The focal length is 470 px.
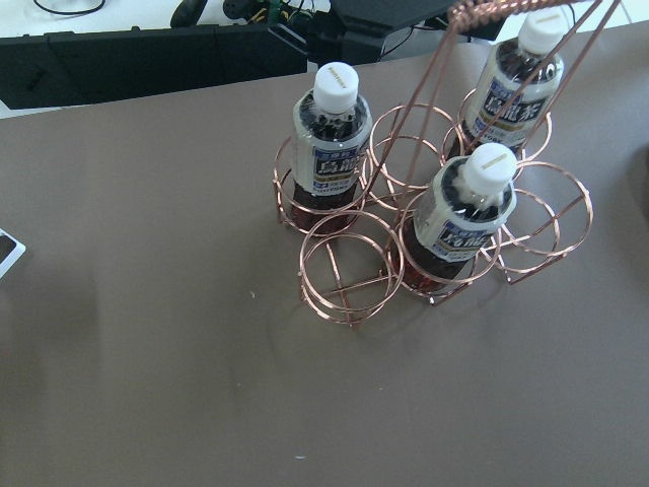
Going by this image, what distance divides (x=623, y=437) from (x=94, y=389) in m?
0.513

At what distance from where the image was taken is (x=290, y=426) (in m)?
0.450

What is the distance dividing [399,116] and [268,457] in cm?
39.3

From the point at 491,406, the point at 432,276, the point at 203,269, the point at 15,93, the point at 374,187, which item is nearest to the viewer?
the point at 432,276

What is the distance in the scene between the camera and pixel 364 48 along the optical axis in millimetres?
585

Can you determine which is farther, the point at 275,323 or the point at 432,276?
the point at 275,323

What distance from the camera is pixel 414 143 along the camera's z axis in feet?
1.795

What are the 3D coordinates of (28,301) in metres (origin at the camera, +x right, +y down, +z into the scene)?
(-0.303, 0.057, 0.481)

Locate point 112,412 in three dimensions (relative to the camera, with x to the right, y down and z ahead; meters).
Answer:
(-0.204, 0.159, 0.450)

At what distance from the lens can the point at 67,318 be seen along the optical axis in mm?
477

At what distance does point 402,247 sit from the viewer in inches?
17.05

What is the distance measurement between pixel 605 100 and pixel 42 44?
0.658 meters

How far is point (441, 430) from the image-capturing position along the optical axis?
0.451 meters

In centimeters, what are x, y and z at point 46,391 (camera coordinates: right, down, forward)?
(-27.0, 14.0, 45.5)

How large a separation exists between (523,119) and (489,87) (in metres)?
0.043

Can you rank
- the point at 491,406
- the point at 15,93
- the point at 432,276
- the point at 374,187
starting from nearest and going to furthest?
the point at 432,276, the point at 491,406, the point at 374,187, the point at 15,93

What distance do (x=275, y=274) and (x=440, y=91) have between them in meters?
0.296

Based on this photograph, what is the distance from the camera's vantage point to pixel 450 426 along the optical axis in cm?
45.2

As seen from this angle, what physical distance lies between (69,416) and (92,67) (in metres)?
0.390

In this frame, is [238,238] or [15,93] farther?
[15,93]

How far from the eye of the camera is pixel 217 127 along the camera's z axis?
547 mm

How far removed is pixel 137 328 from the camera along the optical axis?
475 mm

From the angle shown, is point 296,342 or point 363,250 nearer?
point 296,342
